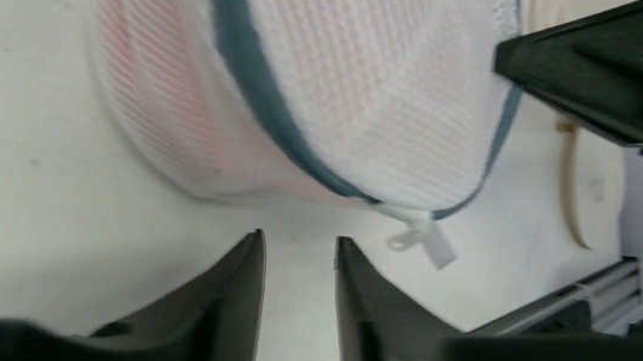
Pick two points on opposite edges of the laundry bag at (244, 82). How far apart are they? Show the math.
Real span ≈ 19.3 cm
Edges: (100, 82), (508, 82)
Apparent span = 508 - 100 = 408 px
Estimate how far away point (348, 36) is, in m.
0.142
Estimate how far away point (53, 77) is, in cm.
21.7
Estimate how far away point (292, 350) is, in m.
0.295
